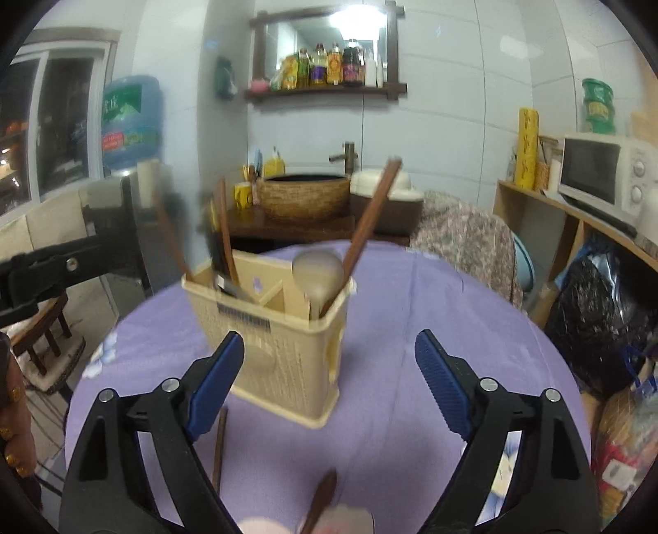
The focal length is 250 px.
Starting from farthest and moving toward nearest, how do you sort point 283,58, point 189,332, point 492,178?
1. point 492,178
2. point 283,58
3. point 189,332

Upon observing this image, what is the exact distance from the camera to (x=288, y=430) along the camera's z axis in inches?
8.87

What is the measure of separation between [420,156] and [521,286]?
0.745 meters

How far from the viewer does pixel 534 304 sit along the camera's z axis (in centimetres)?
83.1

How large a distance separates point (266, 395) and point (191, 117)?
1008 millimetres

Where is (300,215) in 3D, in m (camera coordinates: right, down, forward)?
(-0.097, -0.171, 0.849)

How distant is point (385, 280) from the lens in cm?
49.4

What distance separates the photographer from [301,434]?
0.725 ft

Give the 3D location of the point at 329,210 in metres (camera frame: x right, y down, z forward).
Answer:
(0.001, -0.190, 0.873)

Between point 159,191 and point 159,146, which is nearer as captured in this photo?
point 159,191

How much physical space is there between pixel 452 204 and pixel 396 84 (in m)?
0.629

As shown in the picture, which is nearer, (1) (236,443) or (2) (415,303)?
(1) (236,443)

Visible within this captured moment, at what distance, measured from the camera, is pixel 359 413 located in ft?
0.809

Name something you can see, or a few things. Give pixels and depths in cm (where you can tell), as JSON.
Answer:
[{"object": "pale spoon", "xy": [319, 273]}, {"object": "purple cloth", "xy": [411, 329], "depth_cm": 37.0}]

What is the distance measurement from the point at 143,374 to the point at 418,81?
53.70 inches

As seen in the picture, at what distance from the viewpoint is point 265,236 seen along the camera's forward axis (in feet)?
2.782

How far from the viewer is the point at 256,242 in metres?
1.077

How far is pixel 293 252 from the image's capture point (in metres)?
0.588
